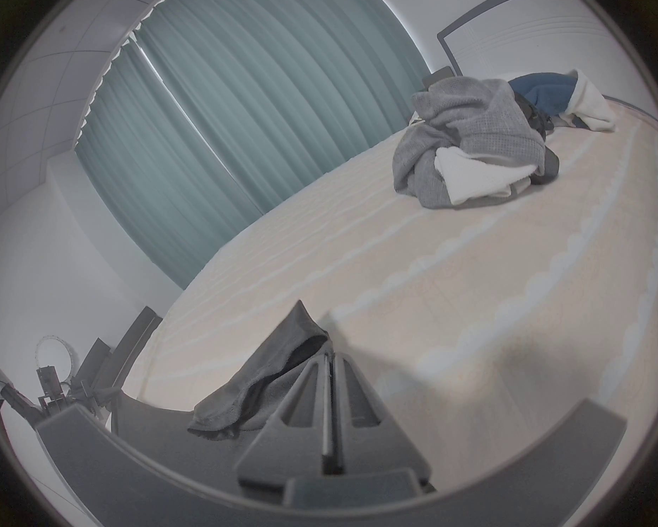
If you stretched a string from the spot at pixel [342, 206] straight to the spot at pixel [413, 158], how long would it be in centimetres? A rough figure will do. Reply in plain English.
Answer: I'd say 18 cm.
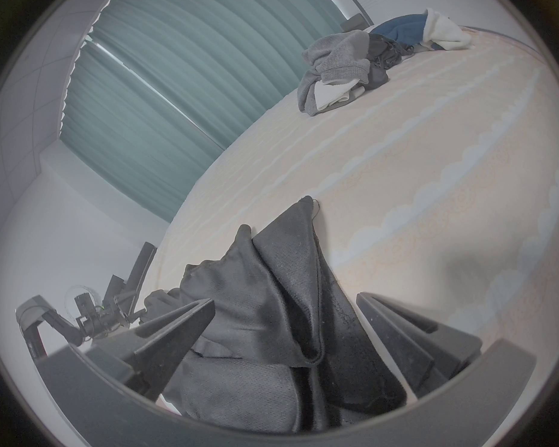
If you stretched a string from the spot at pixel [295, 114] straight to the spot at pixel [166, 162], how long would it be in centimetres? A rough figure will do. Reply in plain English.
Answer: I'd say 194 cm.
